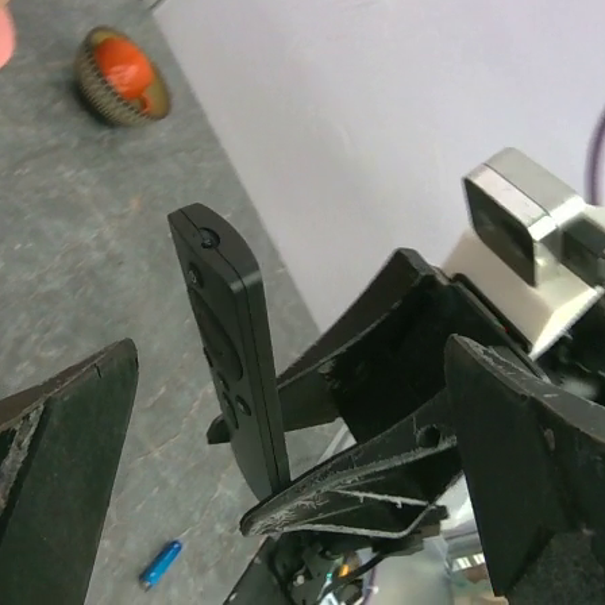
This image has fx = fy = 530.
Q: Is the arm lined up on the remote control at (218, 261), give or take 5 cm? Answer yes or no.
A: yes
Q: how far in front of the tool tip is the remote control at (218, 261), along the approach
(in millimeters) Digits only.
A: 7
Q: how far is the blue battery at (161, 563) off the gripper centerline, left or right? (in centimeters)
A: left by 10.1
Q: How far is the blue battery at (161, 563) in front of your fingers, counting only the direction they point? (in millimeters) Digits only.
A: 14
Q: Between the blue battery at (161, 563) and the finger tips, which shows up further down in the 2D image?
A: the blue battery at (161, 563)
